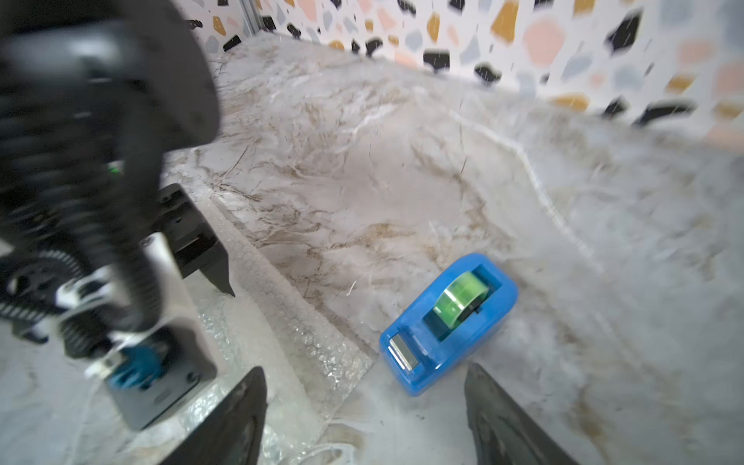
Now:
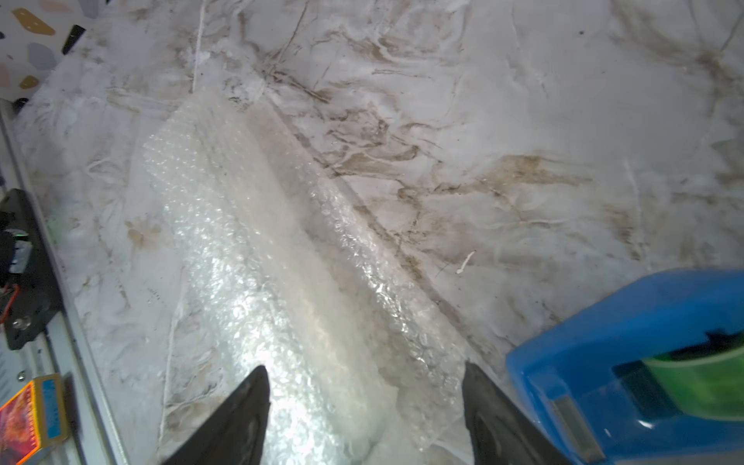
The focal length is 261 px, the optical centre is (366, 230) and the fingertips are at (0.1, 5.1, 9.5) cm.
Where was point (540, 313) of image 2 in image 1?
[397, 310]
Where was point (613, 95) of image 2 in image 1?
[420, 192]
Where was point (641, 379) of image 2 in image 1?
[435, 320]
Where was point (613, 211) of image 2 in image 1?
[427, 247]
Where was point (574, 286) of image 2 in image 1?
[413, 291]
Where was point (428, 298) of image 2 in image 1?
[324, 316]
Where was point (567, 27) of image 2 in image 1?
[396, 162]
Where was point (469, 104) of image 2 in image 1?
[349, 198]
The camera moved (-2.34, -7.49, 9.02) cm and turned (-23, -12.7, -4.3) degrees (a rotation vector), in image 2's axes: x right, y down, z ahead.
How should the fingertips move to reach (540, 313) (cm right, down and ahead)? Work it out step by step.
Same point in image 1: (397, 310)
Lens distortion: small
Without the rotation = (397, 310) rotated by (23, 12.7, 4.3) degrees = (454, 208)
Disparity in y = 208 − 313 = -105 px
Pixels from centre = 208 − 230 = -22 px
Depth = (focal length × move down − pixels from centre × move ahead) / disparity = (261 × (-7.49) − (-22) × 9.02) / (-105) = (-1954.89 − (-198.44)) / (-105) = -1756.45 / (-105) = 16.7 cm
Right of the camera ≈ 11.2 cm
Down from the camera ≈ 4.9 cm
Offset = (right, down, depth) − fingertips = (11.2, 4.9, 16.7) − (0.1, 5.1, 9.5) = (11.1, -0.2, 7.2) cm
Is that point where the fingertips would close? no
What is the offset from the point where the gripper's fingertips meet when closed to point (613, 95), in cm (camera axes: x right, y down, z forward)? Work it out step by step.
Same point in image 1: (420, 192)
Lens distortion: small
Without the rotation = (420, 192) rotated by (23, 12.7, 4.3) degrees = (508, 70)
Disparity in x = 508 − 613 = -105 px
Pixels from centre = 508 − 366 = 142 px
Depth = (focal length × move right − pixels from centre × move ahead) / disparity = (261 × (-2.34) − 142 × 9.02) / (-105) = (-610.74 − 1280.84) / (-105) = -1891.58 / (-105) = 18.0 cm
Right of the camera ≈ 17.2 cm
Down from the camera ≈ -8.7 cm
Offset = (right, down, depth) − fingertips = (17.2, -8.7, 18.0) − (0.1, 5.1, 9.5) = (17.1, -13.8, 8.5) cm
Is that point where the fingertips would close? no
